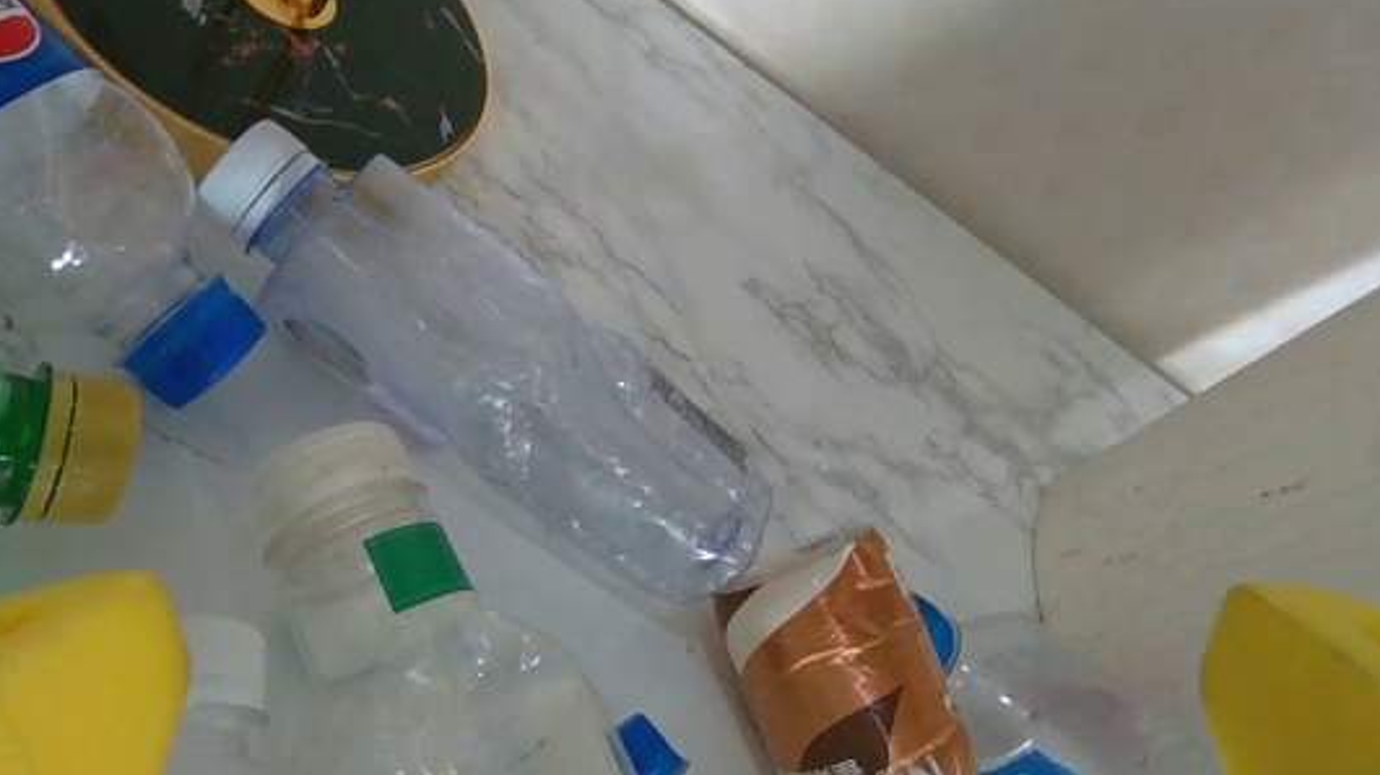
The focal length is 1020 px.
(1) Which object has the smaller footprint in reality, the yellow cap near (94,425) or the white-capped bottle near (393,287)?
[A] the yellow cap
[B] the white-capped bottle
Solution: [A]
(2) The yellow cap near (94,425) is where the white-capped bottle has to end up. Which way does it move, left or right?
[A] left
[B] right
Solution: [A]
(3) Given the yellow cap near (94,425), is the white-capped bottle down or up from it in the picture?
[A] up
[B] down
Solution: [A]
